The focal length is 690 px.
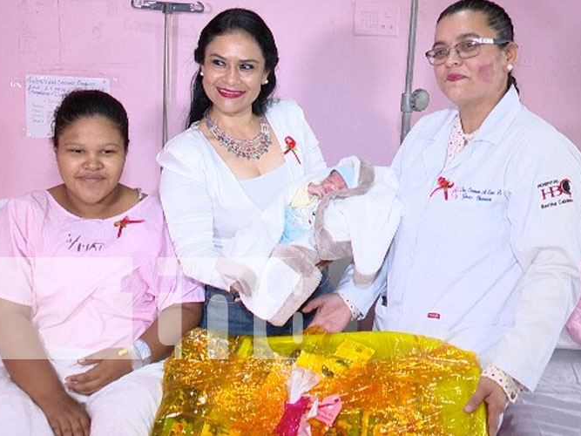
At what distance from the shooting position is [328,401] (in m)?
1.51

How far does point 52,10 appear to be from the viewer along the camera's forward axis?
3.01 meters

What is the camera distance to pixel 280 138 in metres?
2.12

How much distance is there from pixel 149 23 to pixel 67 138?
1363 millimetres

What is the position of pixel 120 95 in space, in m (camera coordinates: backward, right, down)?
(-3.13, -0.77, -0.55)

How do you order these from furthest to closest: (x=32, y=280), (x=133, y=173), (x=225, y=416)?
(x=133, y=173) > (x=32, y=280) > (x=225, y=416)

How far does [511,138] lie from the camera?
1.75 m

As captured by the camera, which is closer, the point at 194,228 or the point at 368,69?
the point at 194,228

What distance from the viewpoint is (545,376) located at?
2130 millimetres

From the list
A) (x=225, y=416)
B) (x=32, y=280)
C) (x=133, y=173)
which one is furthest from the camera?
(x=133, y=173)

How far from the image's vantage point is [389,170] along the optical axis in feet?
6.50

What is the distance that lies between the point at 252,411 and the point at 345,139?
1.97 metres

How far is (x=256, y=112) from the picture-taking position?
7.08 feet

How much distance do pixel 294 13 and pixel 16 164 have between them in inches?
56.5

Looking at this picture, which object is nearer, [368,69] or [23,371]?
[23,371]

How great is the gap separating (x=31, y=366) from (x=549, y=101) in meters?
2.63

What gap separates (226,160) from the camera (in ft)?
6.59

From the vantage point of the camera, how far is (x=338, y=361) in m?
1.62

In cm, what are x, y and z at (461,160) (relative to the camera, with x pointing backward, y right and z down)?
(-184, 46, -15)

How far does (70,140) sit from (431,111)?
76.7 inches

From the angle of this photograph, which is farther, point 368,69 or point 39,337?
point 368,69

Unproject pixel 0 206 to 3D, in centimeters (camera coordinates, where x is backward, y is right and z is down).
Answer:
(-250, -105, -4)

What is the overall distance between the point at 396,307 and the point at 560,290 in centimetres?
46
